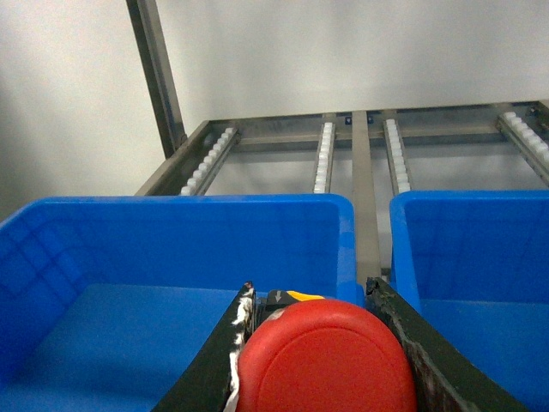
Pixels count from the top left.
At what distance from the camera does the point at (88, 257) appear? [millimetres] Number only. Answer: 492
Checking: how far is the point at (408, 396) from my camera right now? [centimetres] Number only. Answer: 6.7
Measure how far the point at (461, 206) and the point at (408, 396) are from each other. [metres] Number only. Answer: 0.322
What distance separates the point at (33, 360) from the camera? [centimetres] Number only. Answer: 43.8
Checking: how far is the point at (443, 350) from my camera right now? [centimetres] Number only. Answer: 6.7
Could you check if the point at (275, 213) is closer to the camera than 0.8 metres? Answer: Yes.
